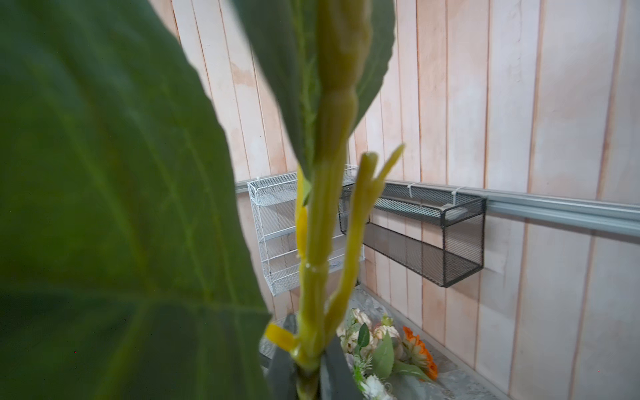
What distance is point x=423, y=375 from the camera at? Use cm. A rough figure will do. 47 cm
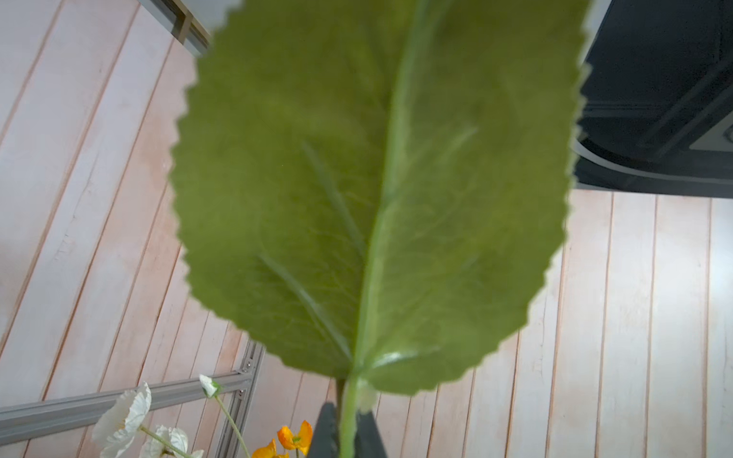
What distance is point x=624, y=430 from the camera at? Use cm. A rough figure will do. 60 cm
